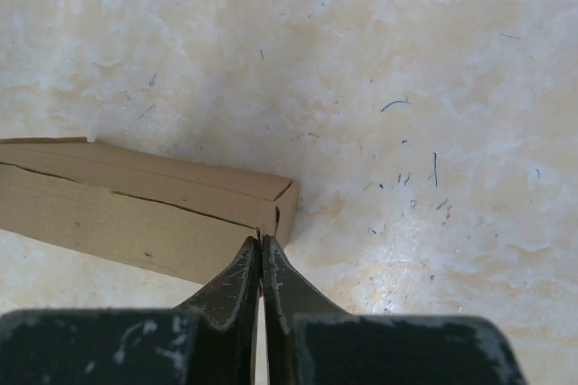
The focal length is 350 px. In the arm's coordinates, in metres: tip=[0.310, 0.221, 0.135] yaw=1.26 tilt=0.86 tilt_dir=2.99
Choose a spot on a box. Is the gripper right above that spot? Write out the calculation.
Box: at (161, 214)
Spot straight below the gripper: (286, 223)
Gap right in the image ≈ -0.059 m
Gap up in the image ≈ 0.009 m
Image right, in the arm's axes = (cos(yaw), sin(yaw)) = (cos(1.26), sin(1.26)) = (0.306, 0.952)
Image up, in the arm's axes = (-sin(yaw), cos(yaw)) = (-0.952, 0.306)
Move = gap right × image right + gap up × image up = -0.059 × (0.306, 0.952) + 0.009 × (-0.952, 0.306) = (-0.027, -0.053) m
New position = tip + move = (0.310, 0.221) + (-0.027, -0.053) = (0.283, 0.168) m
Distance to move = √((-0.027)² + (-0.053)²) = 0.059 m
Lined up (within 0.02 m)? 0.059 ≥ 0.02, so no
